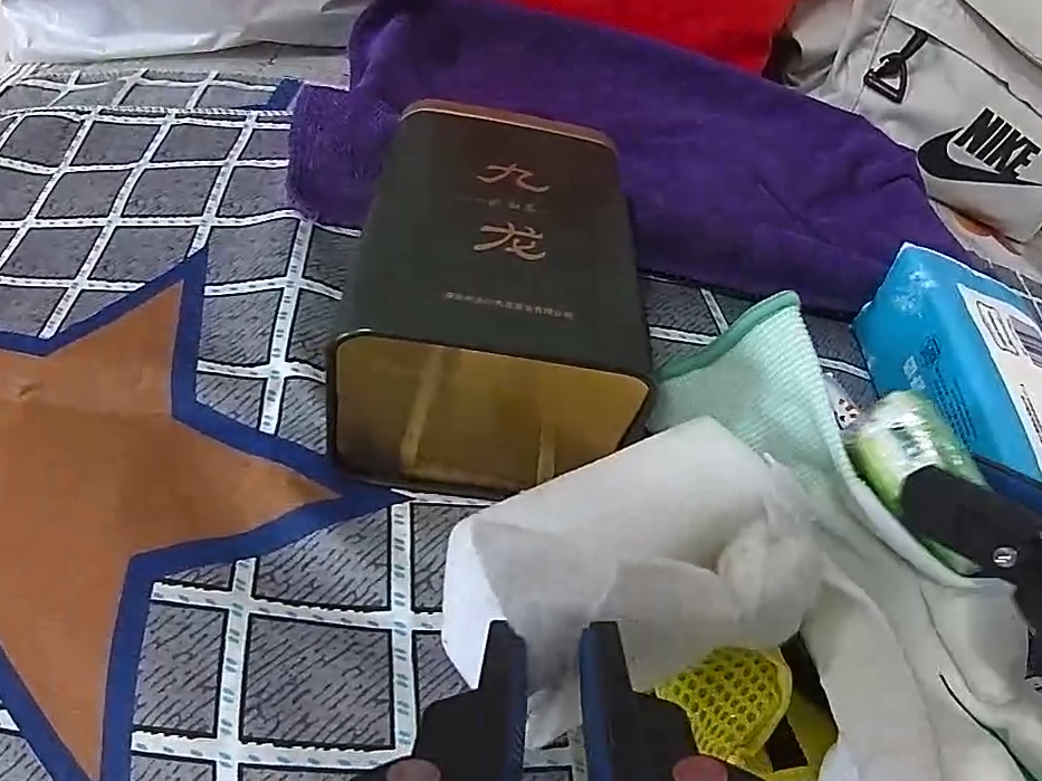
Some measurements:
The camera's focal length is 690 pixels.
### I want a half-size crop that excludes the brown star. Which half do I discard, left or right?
Left

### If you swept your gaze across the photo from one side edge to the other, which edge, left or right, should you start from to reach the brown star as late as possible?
Right

